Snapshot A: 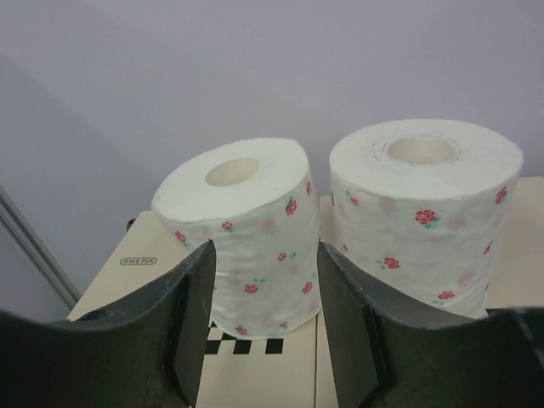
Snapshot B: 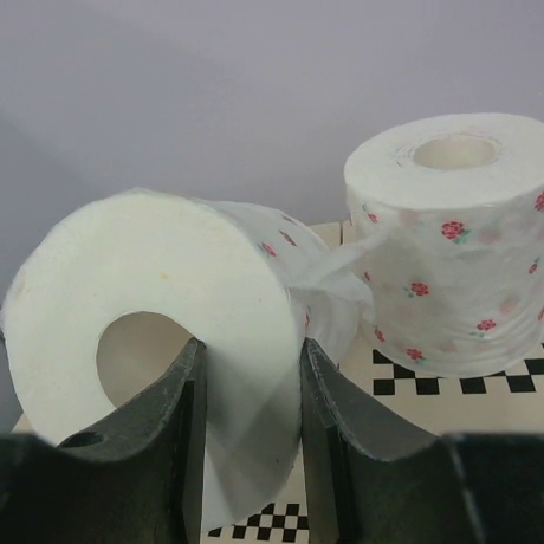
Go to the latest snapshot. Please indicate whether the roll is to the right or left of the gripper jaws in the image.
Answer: Right.
